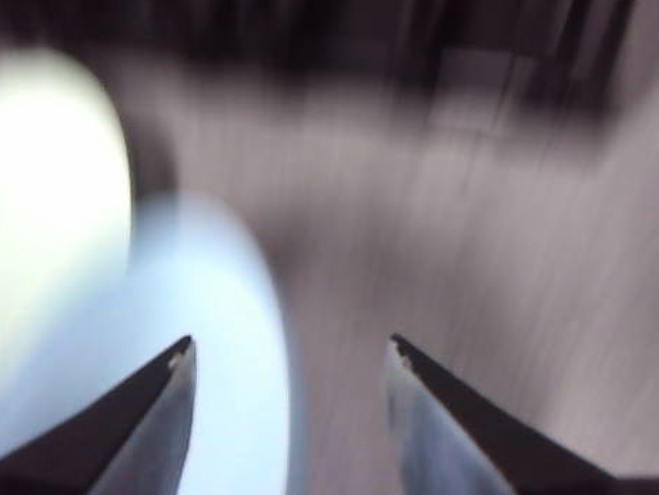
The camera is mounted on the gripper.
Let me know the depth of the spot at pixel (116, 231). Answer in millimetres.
It's 357 millimetres away.

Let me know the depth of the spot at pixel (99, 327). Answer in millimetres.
It's 340 millimetres away.

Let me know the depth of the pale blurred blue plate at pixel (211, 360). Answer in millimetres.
It's 313 millimetres away.

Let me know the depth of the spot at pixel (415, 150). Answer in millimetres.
It's 305 millimetres away.

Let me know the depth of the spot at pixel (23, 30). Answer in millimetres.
It's 377 millimetres away.

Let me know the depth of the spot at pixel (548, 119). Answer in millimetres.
It's 268 millimetres away.

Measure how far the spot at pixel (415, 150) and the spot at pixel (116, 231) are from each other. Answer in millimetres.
About 173 millimetres apart.

